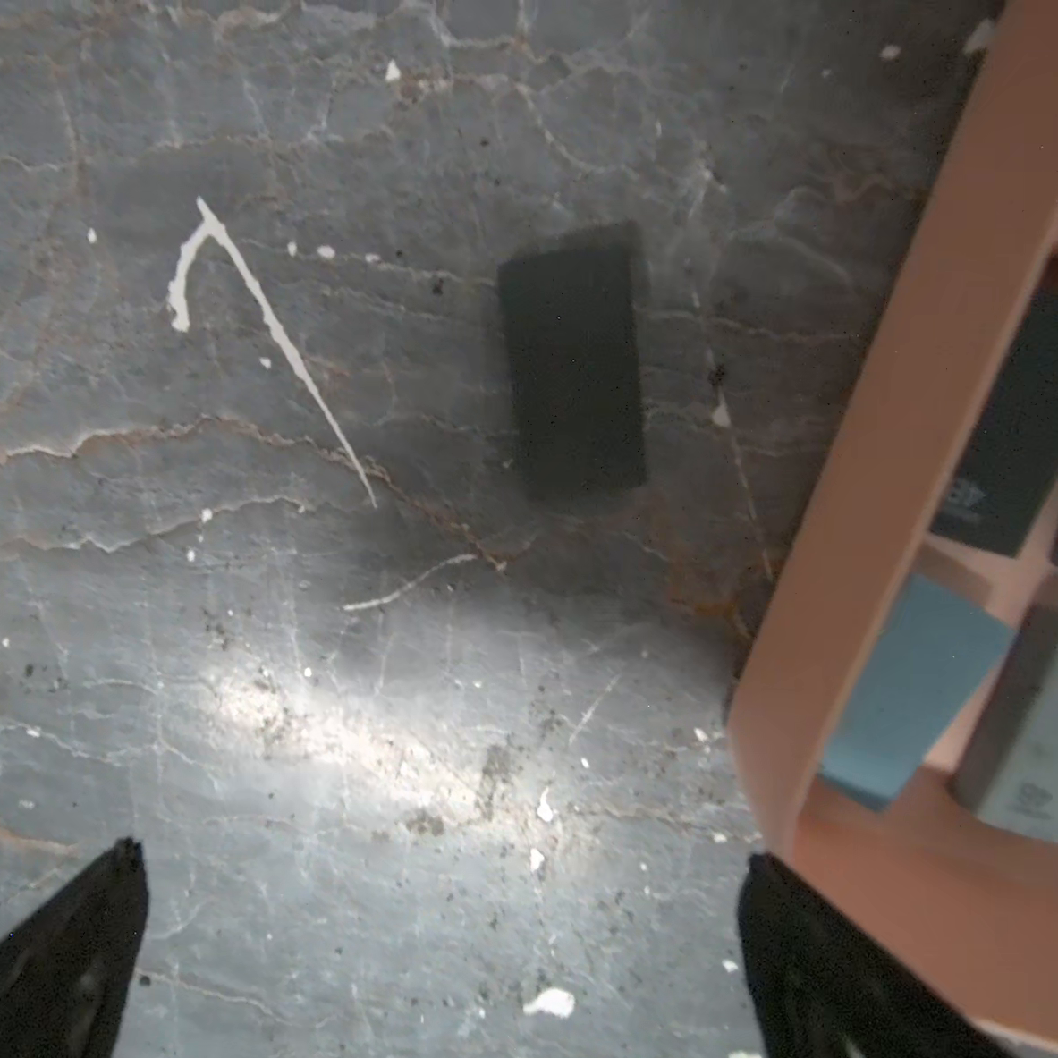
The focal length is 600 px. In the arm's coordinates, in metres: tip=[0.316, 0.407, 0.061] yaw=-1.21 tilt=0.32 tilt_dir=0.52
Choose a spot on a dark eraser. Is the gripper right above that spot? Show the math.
Dark eraser: pixel (566, 288)
Where the gripper would land: (465, 729)
Gap right in the picture ~ 0.022 m
Gap up in the picture ~ 0.094 m
Picture right, in the arm's axes = (cos(yaw), sin(yaw)) = (cos(-1.21), sin(-1.21)) = (0.353, -0.936)
Picture up, in the arm's axes = (-sin(yaw), cos(yaw)) = (0.936, 0.353)
Move = gap right * picture right + gap up * picture up = 0.022 * (0.353, -0.936) + 0.094 * (0.936, 0.353) = (0.096, 0.013) m
Goal = tip + move = (0.316, 0.407) + (0.096, 0.013) = (0.412, 0.420) m
Length of the move = sqrt(0.096**2 + 0.013**2) = 0.097 m
Lined up (within 0.02 m)? 0.097 >= 0.02, so no
